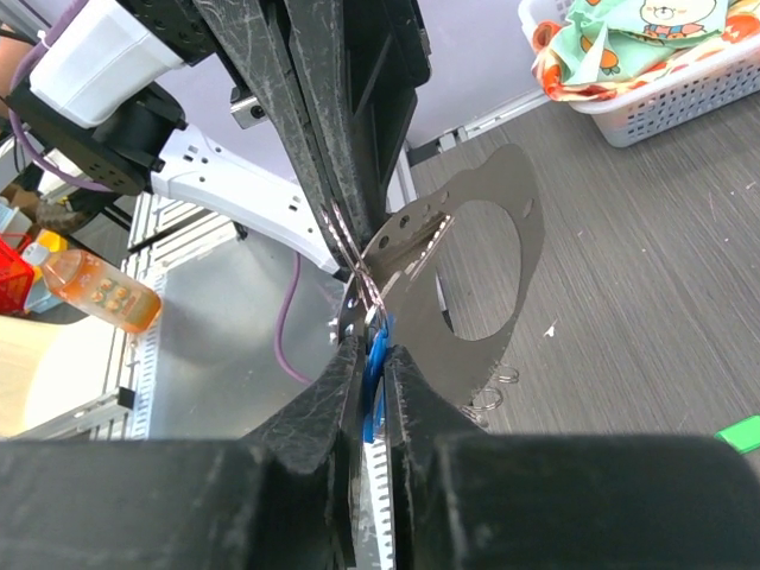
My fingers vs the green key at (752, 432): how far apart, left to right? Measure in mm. right: 302 millimeters
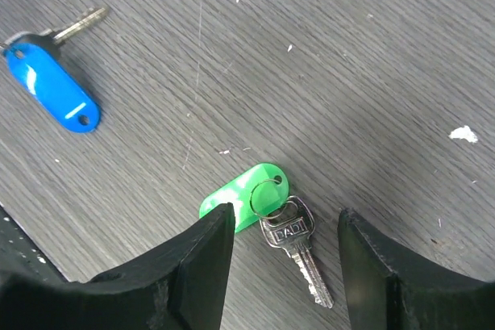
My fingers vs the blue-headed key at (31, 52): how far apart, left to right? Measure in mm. left: 117 millimeters
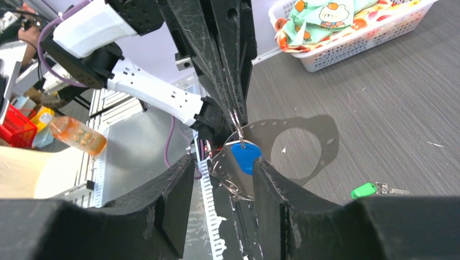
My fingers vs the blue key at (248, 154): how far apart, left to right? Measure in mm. right: 19 millimeters
